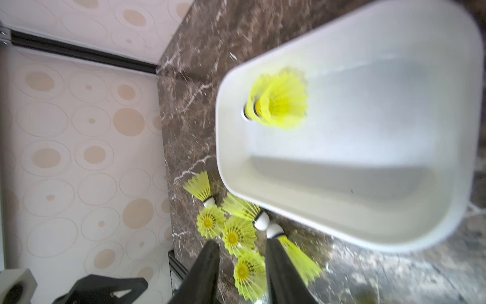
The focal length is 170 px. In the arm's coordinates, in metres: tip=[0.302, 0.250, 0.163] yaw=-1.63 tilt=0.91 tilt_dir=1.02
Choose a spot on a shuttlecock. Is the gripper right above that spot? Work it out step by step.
Shuttlecock: at (238, 231)
Where the gripper would land: (343, 191)
Error right in the picture ≈ -0.181 m
Error up in the picture ≈ -0.119 m
Picture right, in the arm's axes = (cos(yaw), sin(yaw)) = (cos(-1.63), sin(-1.63)) = (-0.059, -0.998)
Picture up, in the arm's axes = (-sin(yaw), cos(yaw)) = (0.998, -0.059)
Move = error right × picture right + error up × picture up = -0.181 × (-0.059, -0.998) + (-0.119) × (0.998, -0.059) = (-0.108, 0.188) m
Target = tip + move = (0.302, 0.250) + (-0.108, 0.188) = (0.194, 0.438) m
Distance to move = √((-0.108)² + 0.188²) = 0.217 m
Lined up (within 0.02 m)? 0.217 ≥ 0.02, so no
